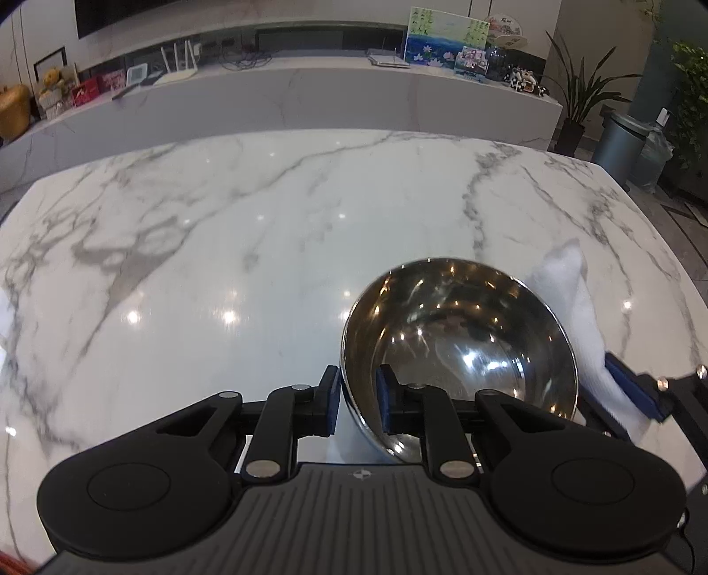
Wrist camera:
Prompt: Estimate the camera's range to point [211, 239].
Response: Close to 0.288 m.

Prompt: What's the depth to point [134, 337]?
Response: It's roughly 0.217 m from the lens.

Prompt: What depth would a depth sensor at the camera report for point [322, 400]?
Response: It's 0.100 m away.

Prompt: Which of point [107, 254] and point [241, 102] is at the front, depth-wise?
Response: I'd say point [107, 254].

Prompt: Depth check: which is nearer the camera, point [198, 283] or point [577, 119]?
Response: Point [198, 283] is in front.

